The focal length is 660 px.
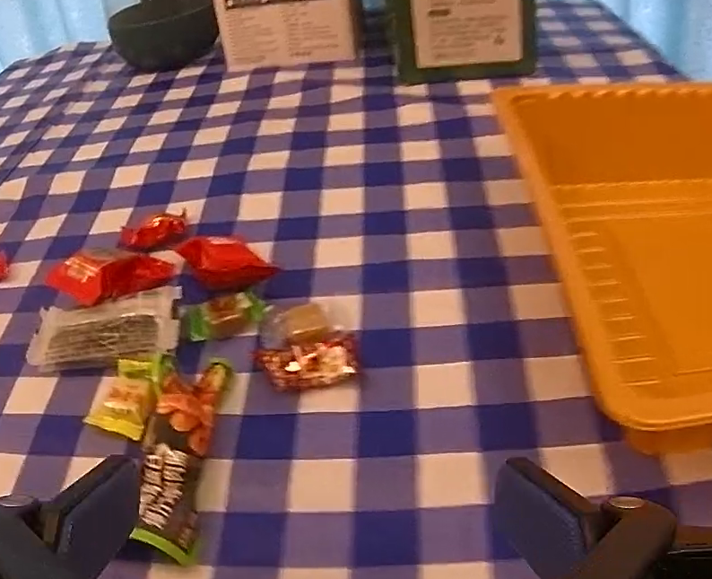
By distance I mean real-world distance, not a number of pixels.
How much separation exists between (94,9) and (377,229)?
85.0cm

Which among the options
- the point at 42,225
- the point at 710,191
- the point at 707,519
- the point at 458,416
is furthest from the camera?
the point at 42,225

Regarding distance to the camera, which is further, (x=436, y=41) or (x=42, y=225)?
(x=436, y=41)

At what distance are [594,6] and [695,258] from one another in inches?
19.24

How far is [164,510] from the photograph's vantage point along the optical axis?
10.24 inches

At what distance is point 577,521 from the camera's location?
0.304 ft

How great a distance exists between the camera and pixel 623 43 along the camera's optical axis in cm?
62.1

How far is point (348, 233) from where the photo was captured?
1.385ft

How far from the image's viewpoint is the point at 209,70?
2.175 ft

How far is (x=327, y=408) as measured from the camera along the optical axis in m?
0.318

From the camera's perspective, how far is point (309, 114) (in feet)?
1.804

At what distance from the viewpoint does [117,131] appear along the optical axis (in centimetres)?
57.3

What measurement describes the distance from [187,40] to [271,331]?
0.452 meters

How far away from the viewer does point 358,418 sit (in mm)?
311

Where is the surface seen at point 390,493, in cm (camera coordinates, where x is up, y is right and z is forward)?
(-8.7, 1.5, 27.9)

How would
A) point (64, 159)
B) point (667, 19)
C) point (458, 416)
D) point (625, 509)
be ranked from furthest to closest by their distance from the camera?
1. point (667, 19)
2. point (64, 159)
3. point (458, 416)
4. point (625, 509)

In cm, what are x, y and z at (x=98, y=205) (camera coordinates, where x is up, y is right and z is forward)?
(6.5, -19.4, 48.1)

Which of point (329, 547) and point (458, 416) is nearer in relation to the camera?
point (329, 547)

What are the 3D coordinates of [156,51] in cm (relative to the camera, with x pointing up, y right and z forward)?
(25.6, -21.0, 66.7)

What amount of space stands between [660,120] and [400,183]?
7.36 inches

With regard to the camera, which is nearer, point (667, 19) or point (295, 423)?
point (295, 423)

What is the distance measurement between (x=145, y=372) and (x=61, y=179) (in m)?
0.255

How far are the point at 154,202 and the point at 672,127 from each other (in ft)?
1.219
